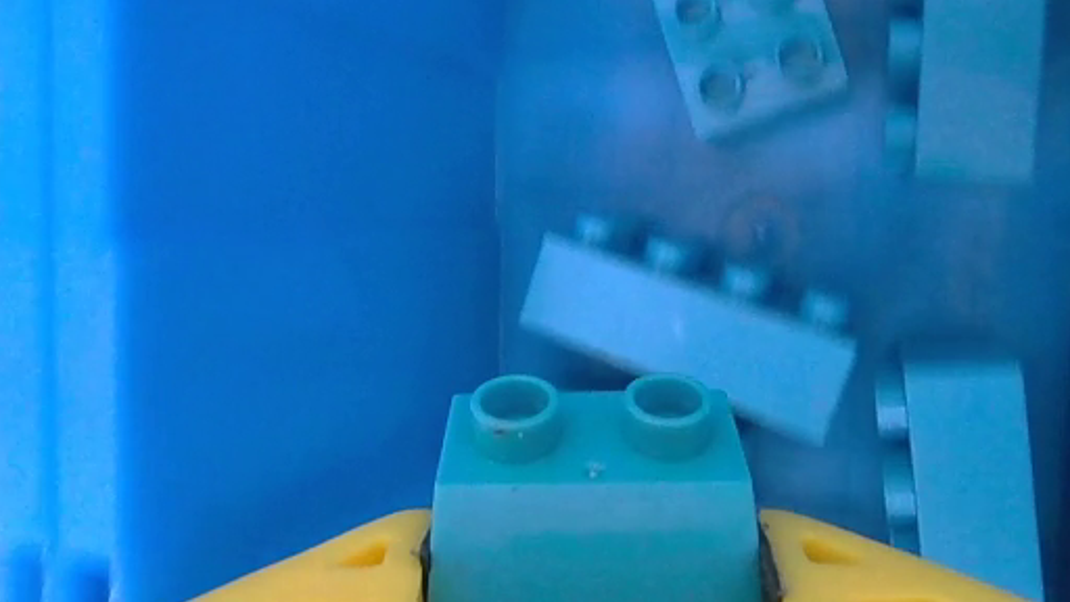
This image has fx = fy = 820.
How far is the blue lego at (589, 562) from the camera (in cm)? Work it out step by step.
Real size ≈ 3.1 cm
Endpoints: (431, 562), (759, 562)
Apparent size = 759 − 431 = 328 px
Distance = focal length × real size / apparent size = 820 × 3.1 / 328 = 7.8 cm
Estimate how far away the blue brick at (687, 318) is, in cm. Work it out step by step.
Real size ≈ 6.2 cm
Endpoints: (539, 261), (844, 379)
Apparent size = √((844 − 539)² + (379 − 261)²) = 327 px
Distance = focal length × real size / apparent size = 820 × 6.2 / 327 = 15.5 cm
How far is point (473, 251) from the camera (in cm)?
18.8
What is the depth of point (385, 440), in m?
0.157
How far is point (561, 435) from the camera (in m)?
0.083
